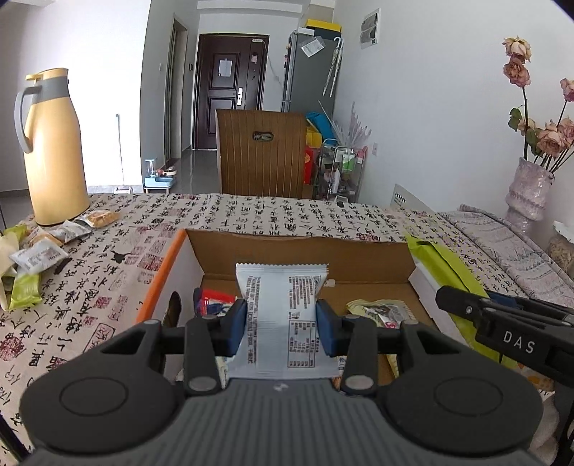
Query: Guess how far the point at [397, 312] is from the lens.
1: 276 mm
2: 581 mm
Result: 1
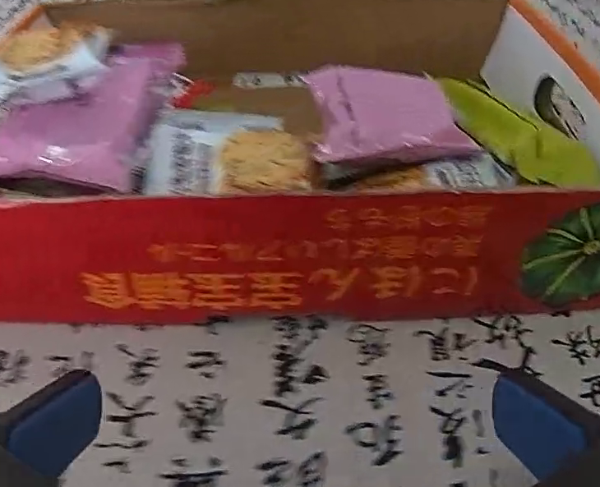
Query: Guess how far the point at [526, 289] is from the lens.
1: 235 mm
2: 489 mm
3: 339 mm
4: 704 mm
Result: 1
